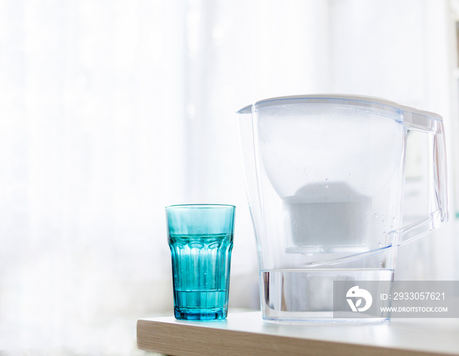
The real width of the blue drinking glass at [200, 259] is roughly 2.6 in.
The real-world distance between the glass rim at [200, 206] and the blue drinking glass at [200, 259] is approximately 2.4 in.
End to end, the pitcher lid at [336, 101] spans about 9.1 in.
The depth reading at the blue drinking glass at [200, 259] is 36.1 in.
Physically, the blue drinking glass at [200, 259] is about 5.3 in in length.
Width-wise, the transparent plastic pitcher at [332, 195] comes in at 10.6 in.
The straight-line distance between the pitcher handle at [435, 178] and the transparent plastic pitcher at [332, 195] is 5.1 in.
